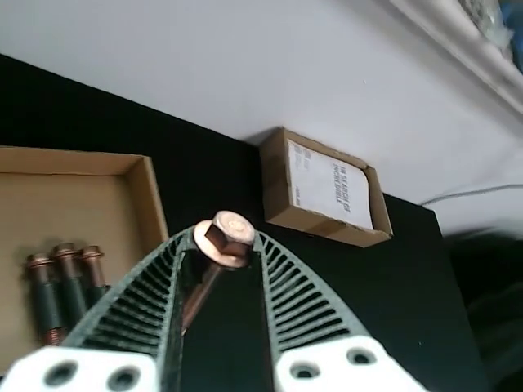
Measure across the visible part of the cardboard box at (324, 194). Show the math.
Physical size ≈ 11.5 cm
Edge pixels: (314, 233), (336, 151)
Apparent size = √((336 - 314)² + (233 - 151)²) = 85 px
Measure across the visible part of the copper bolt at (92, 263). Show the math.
Physical size ≈ 3.1 cm
Edge pixels: (92, 246), (94, 285)
Apparent size = √((94 - 92)² + (285 - 246)²) = 39 px
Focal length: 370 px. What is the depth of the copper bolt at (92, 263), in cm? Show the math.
Distance from the camera = focal length · physical size / apparent size = 370 · 3.1 / 39 = 29.4 cm
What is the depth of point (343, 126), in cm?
45.3
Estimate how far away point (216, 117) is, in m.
0.419
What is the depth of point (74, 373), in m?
0.070
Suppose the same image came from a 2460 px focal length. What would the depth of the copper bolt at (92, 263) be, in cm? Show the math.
Distance from the camera = focal length · physical size / apparent size = 2460 · 3.1 / 39 = 195.5 cm
